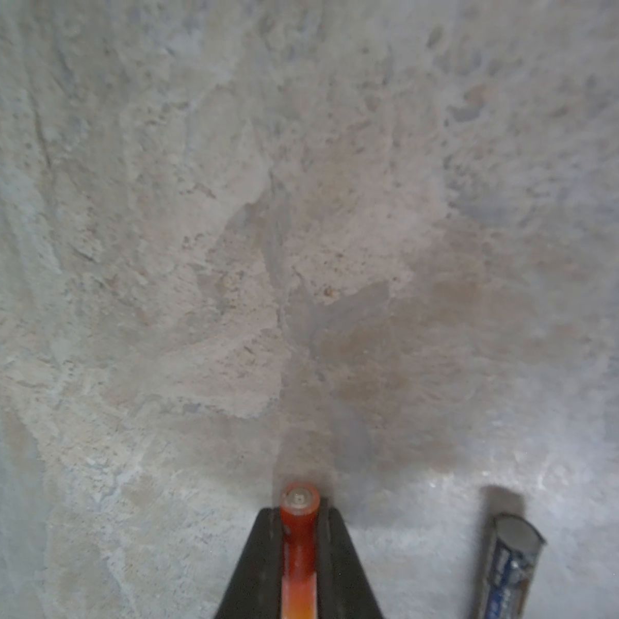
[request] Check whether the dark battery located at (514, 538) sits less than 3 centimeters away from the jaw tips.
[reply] no
